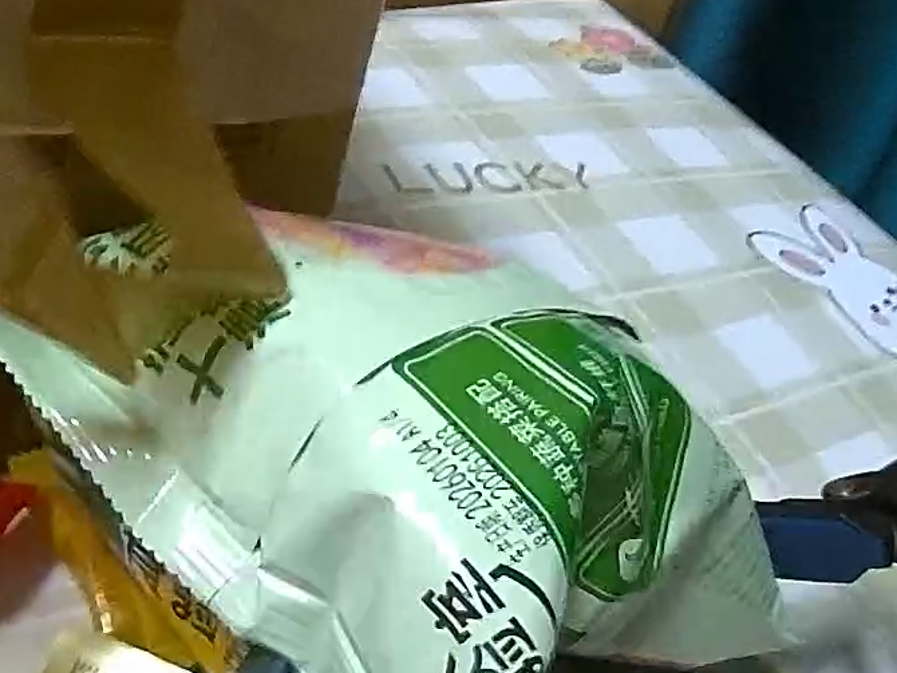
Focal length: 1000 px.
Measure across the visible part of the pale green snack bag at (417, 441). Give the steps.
Real size: about 6.9 cm
Edges: (207, 600), (586, 314)
Size in the image = sqrt((586 - 207)^2 + (600 - 314)^2) = 475 px
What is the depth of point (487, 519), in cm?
12.0
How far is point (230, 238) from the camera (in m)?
0.14
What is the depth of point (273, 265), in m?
0.14
